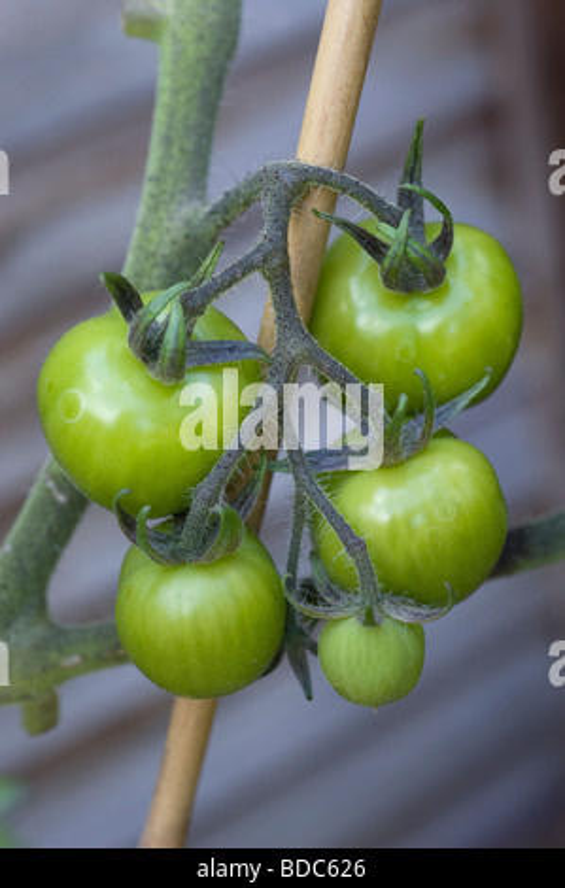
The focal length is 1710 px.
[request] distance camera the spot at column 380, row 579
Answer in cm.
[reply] Roughly 37.8cm.
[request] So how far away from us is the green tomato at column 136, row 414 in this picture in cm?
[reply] The camera is 36.4cm from the green tomato at column 136, row 414.
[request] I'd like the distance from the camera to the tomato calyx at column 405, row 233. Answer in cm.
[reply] The tomato calyx at column 405, row 233 sits about 37.2cm away.
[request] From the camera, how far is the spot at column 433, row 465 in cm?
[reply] It's about 37.8cm away.
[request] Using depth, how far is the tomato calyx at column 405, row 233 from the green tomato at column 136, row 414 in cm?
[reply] About 7.0cm, straight-line.
